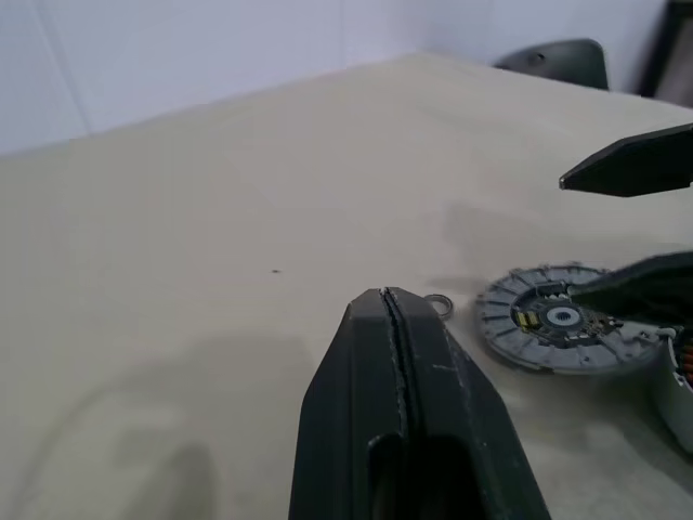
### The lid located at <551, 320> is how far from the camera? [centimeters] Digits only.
21.7

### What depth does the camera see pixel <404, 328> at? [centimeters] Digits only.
7.5

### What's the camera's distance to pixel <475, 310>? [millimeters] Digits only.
241

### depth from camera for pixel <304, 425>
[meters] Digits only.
0.062

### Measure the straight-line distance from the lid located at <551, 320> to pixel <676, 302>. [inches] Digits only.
3.0

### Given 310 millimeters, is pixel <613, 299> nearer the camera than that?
Yes

